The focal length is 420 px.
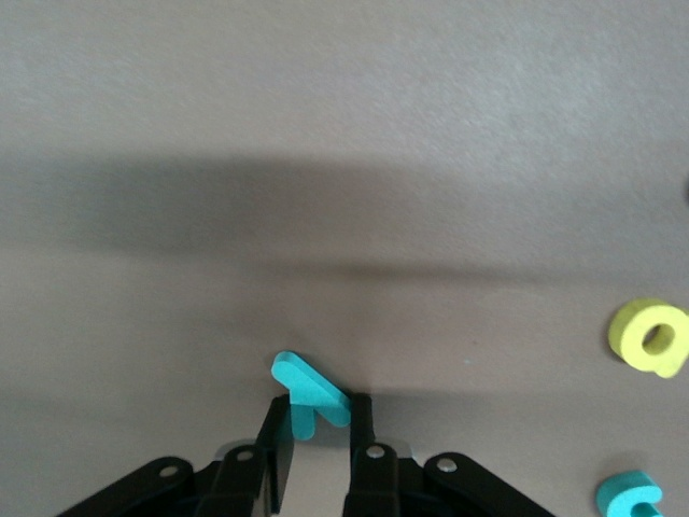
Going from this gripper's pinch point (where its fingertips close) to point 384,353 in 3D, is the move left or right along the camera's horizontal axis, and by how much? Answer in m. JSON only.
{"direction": "right", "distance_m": 0.024}

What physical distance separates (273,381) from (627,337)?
124mm

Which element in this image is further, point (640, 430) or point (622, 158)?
point (640, 430)

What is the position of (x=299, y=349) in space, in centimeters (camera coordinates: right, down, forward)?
(-1.7, 3.1, 15.0)

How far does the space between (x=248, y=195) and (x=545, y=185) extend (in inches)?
3.77

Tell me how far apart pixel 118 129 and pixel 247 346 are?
83 mm

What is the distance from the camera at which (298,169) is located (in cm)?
13.3

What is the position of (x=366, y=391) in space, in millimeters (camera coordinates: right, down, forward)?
(7, 47, 154)

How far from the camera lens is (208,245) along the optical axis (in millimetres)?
140

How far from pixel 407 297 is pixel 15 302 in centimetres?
13.8

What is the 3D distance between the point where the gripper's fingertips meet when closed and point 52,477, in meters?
0.111

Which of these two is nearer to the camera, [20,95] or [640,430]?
[20,95]

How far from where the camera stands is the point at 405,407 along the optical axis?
6.10 inches

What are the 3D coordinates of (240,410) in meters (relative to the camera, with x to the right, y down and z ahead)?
(-0.040, 0.056, 0.157)

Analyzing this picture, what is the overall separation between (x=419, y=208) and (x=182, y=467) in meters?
0.102

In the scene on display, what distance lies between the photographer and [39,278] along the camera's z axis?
0.144m

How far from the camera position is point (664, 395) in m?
0.152

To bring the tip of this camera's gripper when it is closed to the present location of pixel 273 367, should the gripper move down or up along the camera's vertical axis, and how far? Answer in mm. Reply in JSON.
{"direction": "up", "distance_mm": 26}

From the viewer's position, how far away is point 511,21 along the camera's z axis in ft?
0.397

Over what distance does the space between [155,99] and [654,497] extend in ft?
0.738

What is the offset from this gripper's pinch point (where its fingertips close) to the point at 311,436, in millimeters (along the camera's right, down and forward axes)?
(-3, 1, -12)

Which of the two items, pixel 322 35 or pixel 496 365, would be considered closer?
pixel 322 35

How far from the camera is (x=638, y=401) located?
0.502ft

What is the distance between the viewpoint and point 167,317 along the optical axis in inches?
5.79

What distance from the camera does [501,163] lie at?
0.132 meters
